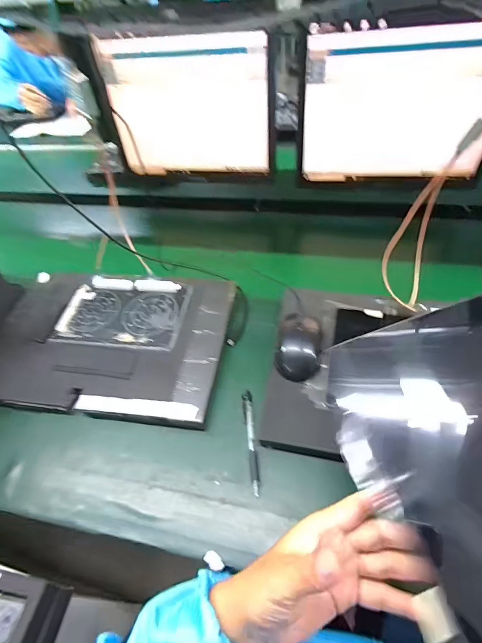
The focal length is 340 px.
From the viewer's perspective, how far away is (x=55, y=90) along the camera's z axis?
1302 millimetres

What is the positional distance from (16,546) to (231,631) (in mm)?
903

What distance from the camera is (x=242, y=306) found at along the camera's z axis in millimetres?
598

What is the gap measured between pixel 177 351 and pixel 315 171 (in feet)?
1.612

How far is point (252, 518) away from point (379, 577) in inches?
6.05

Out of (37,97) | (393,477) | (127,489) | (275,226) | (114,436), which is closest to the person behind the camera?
(393,477)

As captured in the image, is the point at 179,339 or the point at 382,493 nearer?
the point at 382,493

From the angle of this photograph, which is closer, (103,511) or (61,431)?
(103,511)

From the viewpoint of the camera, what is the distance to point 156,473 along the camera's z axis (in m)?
0.436

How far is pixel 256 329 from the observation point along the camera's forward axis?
1.896 feet

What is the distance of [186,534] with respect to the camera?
391mm

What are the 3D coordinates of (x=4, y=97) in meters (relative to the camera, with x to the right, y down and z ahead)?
(-0.913, -0.865, 1.332)

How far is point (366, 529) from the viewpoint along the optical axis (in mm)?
277

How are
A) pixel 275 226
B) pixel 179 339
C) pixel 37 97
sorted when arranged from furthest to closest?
pixel 37 97, pixel 275 226, pixel 179 339

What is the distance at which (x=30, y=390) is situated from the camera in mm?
512

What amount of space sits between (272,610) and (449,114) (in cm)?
74.9

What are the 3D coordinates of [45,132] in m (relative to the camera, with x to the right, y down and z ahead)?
(-0.735, -0.710, 1.294)

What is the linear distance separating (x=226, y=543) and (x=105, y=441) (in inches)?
8.10

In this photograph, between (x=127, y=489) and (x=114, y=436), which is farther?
(x=114, y=436)

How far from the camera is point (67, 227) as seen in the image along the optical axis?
178.6 centimetres

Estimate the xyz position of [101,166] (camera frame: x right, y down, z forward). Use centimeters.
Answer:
(-41.4, -45.7, 101.8)

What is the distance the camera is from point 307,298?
21.93 inches

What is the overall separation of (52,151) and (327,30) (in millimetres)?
1043
